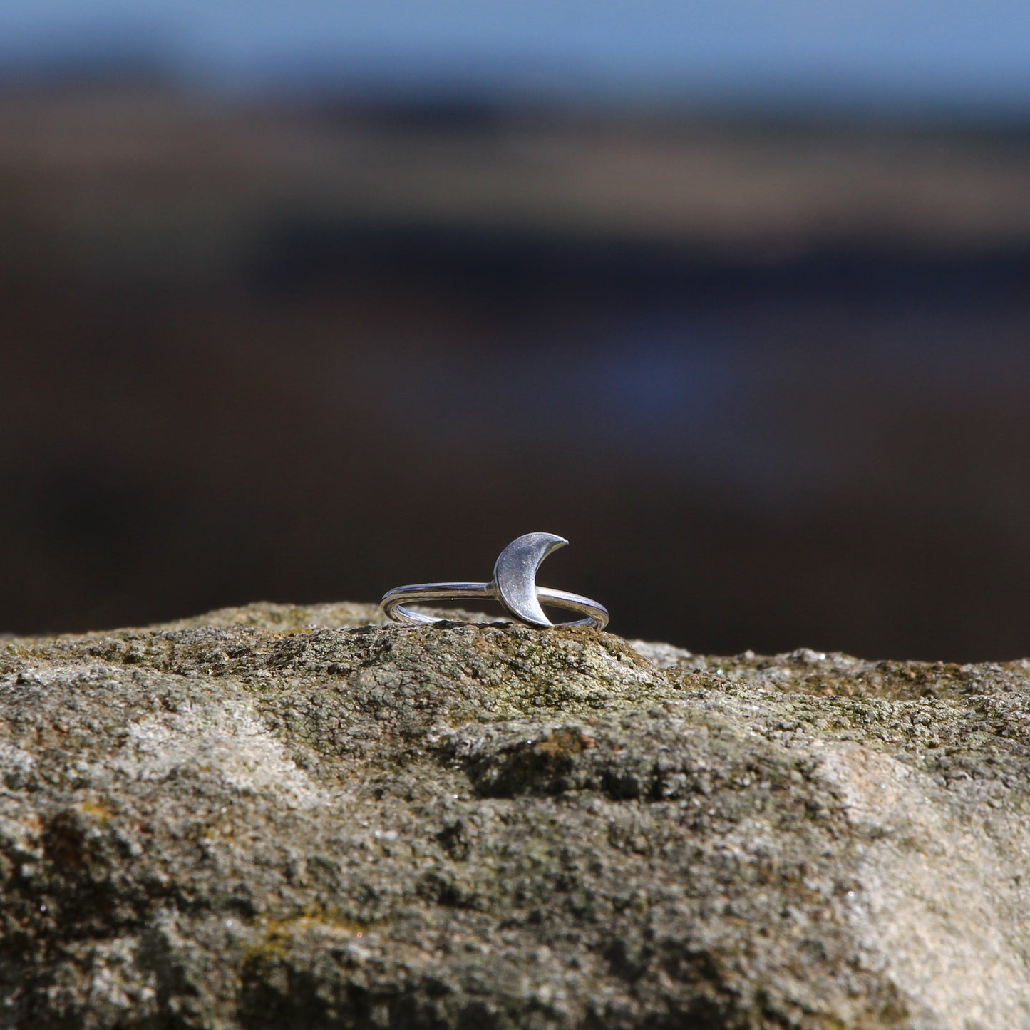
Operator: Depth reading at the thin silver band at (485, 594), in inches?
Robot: 5.2
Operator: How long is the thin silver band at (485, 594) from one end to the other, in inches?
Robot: 0.7
